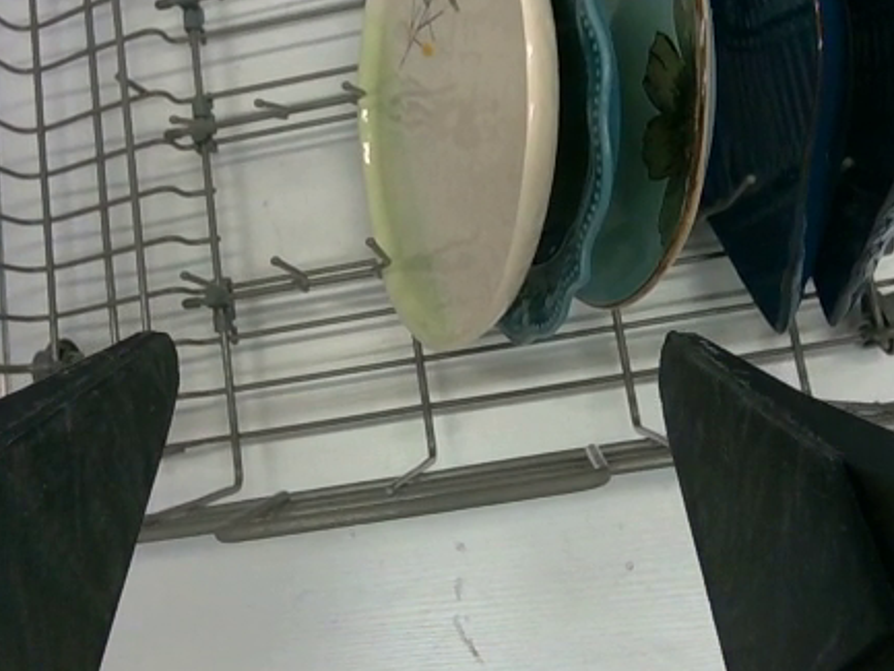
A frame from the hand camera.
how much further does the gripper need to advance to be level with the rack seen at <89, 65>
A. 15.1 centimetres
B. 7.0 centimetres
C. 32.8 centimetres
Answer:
C
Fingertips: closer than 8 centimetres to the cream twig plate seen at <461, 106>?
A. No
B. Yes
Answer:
A
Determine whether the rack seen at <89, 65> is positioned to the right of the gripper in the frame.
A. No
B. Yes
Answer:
A
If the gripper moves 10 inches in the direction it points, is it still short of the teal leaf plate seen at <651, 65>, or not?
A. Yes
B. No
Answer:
B
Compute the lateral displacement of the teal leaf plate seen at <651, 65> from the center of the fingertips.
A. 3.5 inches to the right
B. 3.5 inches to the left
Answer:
A
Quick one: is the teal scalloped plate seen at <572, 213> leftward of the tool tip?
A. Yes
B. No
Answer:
B
